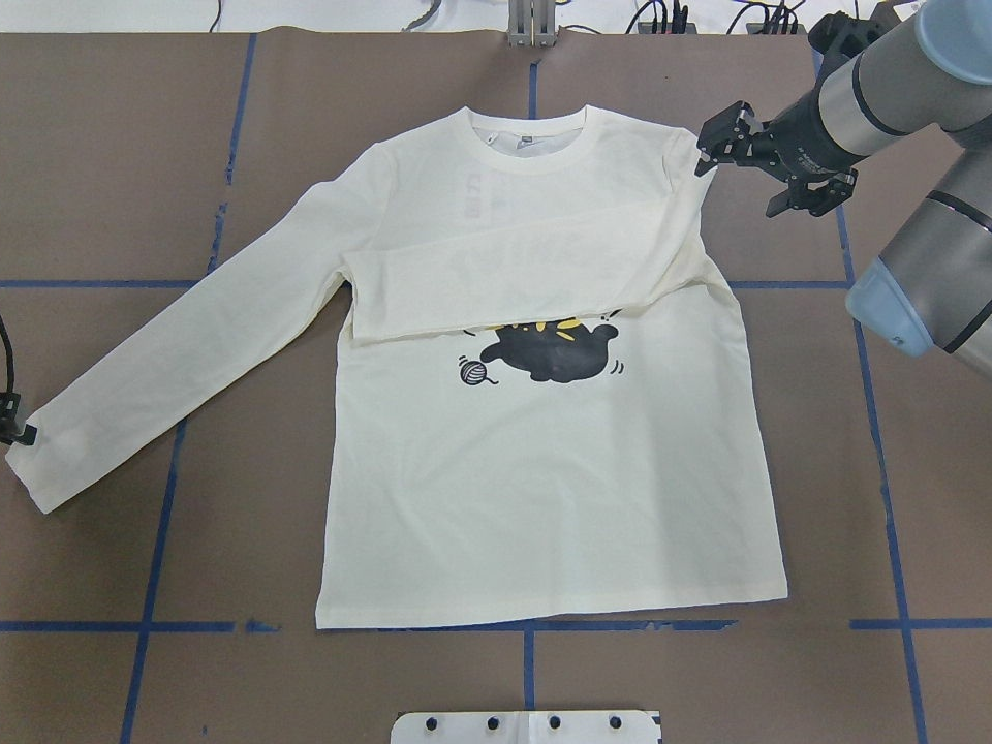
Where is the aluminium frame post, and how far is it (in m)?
(531, 23), 0.992 m
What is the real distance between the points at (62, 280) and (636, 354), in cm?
71.1
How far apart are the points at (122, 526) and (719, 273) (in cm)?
74.2
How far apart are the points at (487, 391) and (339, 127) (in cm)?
43.3
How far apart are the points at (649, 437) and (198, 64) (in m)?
0.819
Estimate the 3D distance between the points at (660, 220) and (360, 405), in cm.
43.9
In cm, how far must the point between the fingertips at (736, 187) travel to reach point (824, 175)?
13.8
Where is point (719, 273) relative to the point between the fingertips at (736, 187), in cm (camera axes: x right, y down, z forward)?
1.1, 7.4, 12.3
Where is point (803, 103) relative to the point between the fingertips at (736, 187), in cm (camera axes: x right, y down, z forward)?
1.7, -3.1, -15.5
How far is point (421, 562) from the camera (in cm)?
77.7
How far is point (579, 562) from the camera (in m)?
0.776
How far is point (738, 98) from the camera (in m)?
1.014
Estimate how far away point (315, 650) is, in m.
0.748
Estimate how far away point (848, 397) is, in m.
0.853
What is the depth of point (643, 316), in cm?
88.4
